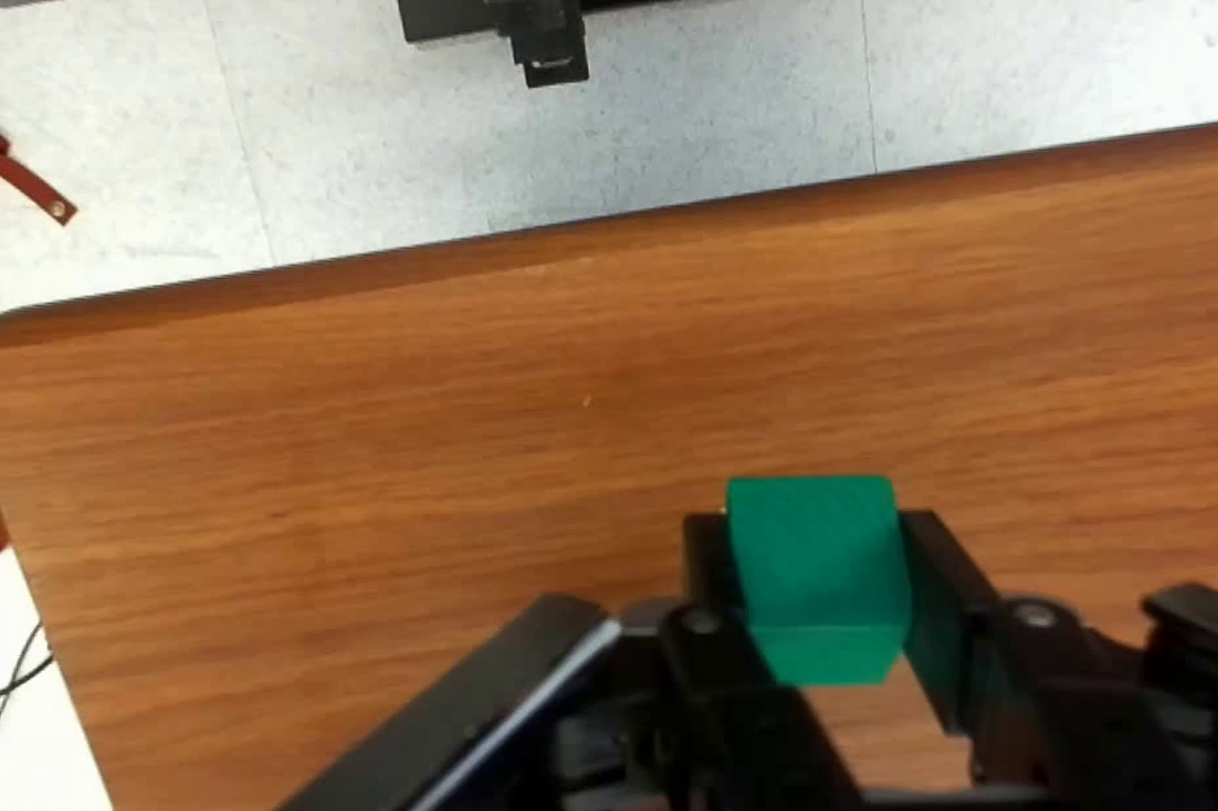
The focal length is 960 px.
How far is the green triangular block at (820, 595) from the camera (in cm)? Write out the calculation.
True span ≈ 3.5 cm
Edge pixels: (818, 475), (823, 686)
Span in pixels = √((823 − 818)² + (686 − 475)²) = 211 px
Depth = focal length × true span ÷ span in pixels = 960 × 3.5 ÷ 211 = 15.9 cm
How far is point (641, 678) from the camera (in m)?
0.123
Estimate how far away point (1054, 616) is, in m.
0.128
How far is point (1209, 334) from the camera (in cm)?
23.5
